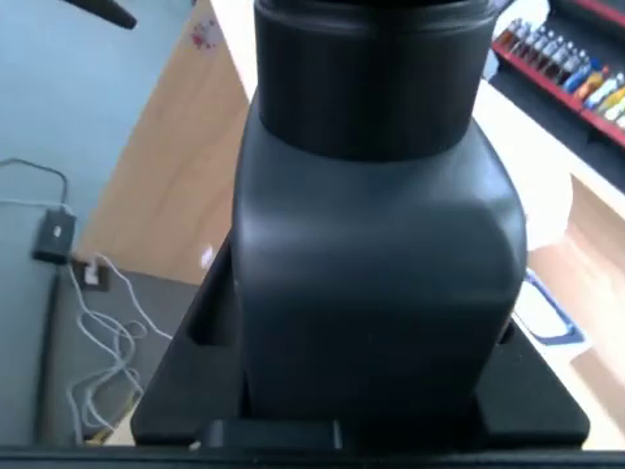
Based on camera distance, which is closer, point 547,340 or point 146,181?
point 547,340

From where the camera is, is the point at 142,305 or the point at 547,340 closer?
the point at 547,340

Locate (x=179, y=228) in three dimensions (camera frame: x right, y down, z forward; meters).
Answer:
(-0.449, -0.019, 1.419)

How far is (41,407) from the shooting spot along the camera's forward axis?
1064 millimetres

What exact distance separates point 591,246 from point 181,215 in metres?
1.12

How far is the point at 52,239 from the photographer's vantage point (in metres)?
1.40

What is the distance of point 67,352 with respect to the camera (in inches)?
47.09

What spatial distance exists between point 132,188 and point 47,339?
19.51 inches

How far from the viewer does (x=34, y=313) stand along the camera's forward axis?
48.50 inches

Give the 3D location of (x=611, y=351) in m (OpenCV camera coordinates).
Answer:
(0.436, 0.170, 0.627)

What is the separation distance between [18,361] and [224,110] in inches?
34.46

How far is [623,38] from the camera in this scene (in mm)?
2119

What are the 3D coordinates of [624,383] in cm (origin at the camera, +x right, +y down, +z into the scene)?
(43.9, 21.0, 60.5)

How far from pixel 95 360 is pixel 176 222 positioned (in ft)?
1.57

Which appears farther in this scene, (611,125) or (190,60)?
(611,125)

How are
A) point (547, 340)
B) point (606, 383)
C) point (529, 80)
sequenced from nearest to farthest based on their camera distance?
1. point (547, 340)
2. point (606, 383)
3. point (529, 80)

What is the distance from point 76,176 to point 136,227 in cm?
48.5

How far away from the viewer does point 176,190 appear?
1.32m

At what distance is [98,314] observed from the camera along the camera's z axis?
1.33 m

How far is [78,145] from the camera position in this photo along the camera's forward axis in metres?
1.77

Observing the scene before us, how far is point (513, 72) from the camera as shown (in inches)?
99.57

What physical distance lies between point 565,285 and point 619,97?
1.81 meters

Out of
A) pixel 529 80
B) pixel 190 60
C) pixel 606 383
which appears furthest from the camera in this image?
pixel 529 80
